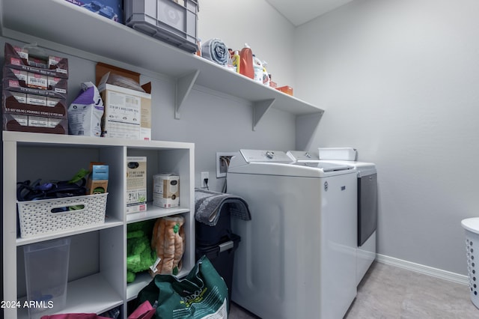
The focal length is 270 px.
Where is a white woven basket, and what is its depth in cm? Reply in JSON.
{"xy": [62, 219], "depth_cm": 94.8}
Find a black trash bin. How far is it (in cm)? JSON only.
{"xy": [218, 245], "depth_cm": 138.0}
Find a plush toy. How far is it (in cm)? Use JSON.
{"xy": [138, 248], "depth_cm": 120.2}
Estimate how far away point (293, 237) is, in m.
1.332
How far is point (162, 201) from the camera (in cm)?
131.6
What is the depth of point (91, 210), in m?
1.010
